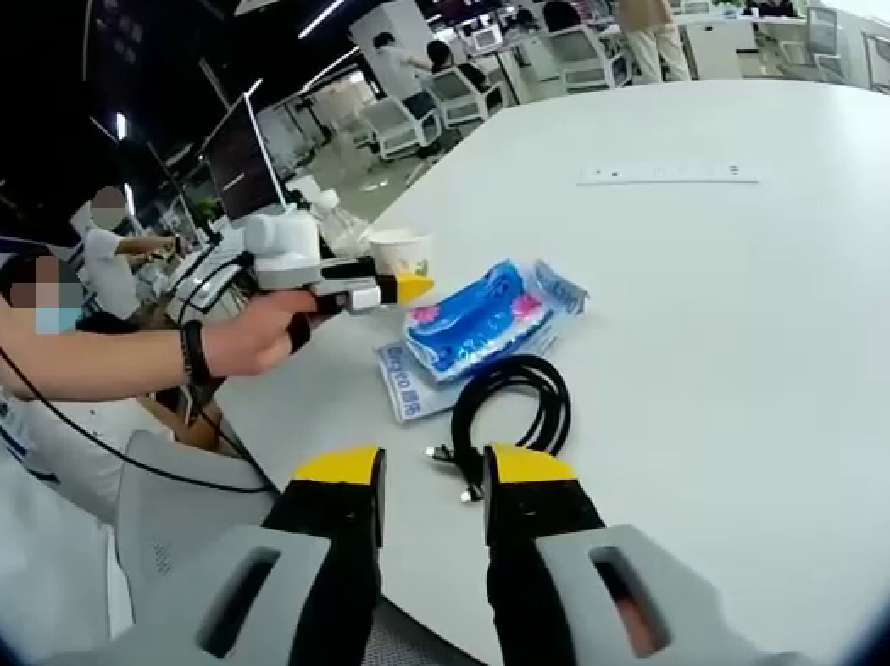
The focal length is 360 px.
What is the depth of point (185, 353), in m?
0.277
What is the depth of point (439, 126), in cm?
301.3
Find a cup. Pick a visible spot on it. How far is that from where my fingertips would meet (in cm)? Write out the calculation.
Where the fingertips would meet: at (454, 431), depth ≈ 12.8 cm
Cup: at (400, 251), depth ≈ 37.2 cm
Forward = object depth - fingertip depth = 37.2 - 12.8 = 24.4 cm
Right of the fingertips ≈ -3.6 cm
Down from the fingertips ≈ -9.1 cm
Straight-line distance = √(forward² + right² + down²) = √(24.4² + (-3.6)² + (-9.1)²) = 26.3 cm
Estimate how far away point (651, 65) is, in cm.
172.6
